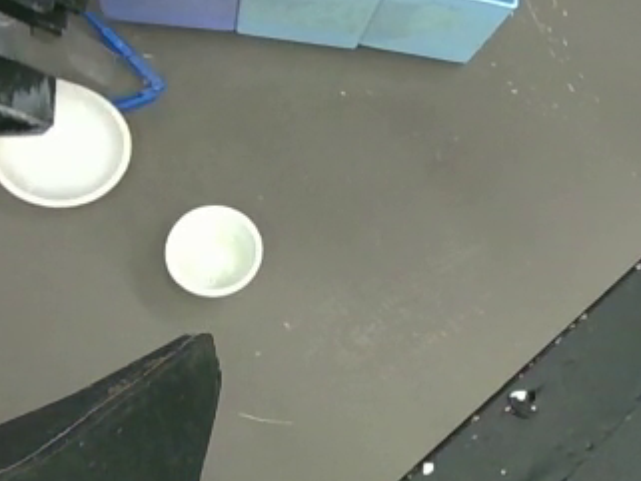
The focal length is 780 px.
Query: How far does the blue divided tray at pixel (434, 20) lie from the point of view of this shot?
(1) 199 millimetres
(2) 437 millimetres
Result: (2)
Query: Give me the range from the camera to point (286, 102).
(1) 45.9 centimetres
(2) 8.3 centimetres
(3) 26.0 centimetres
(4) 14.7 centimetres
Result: (1)
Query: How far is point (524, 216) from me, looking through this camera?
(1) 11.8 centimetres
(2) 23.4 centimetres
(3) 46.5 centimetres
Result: (3)
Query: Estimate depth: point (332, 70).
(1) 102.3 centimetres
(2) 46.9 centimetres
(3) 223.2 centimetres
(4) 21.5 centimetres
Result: (2)
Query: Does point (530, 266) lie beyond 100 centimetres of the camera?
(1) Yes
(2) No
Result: (2)
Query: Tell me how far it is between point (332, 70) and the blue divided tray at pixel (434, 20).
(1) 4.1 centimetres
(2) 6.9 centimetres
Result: (2)
